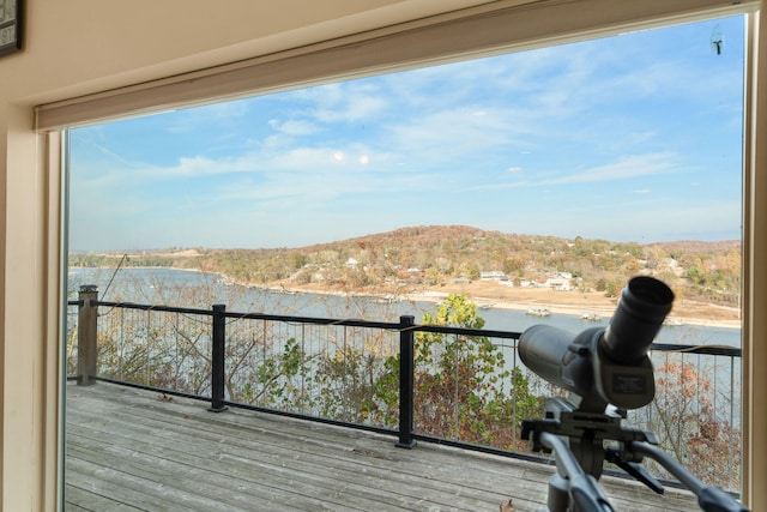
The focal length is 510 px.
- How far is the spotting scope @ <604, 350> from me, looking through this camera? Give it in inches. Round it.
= 29
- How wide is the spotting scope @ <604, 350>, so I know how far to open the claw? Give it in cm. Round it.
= 13
